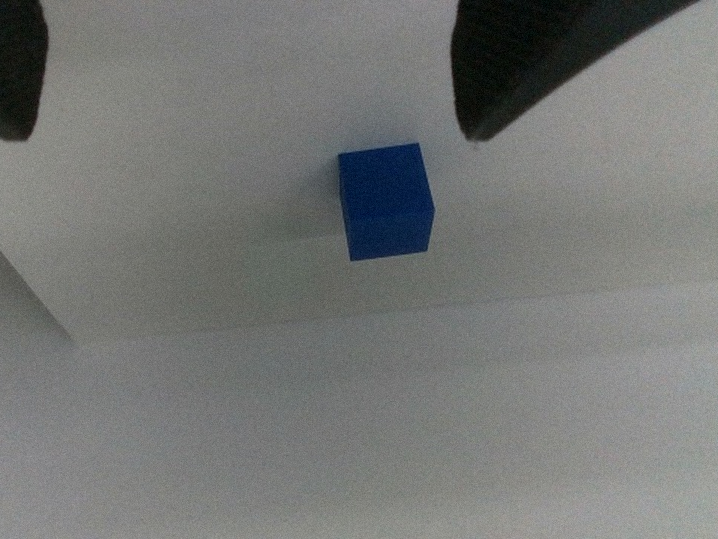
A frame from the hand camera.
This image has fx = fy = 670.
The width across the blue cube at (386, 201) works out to 5 centimeters.
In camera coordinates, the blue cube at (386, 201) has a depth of 40 centimeters.
